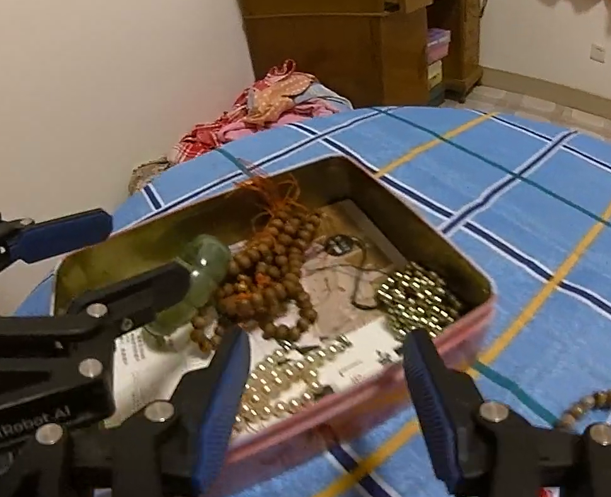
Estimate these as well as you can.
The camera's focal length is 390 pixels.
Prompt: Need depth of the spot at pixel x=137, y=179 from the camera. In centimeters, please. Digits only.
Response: 110.9

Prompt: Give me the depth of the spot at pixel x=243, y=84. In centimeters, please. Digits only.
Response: 136.3

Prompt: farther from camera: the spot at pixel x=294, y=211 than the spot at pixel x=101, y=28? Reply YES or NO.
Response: NO.

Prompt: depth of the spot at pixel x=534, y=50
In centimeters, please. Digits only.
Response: 159.5

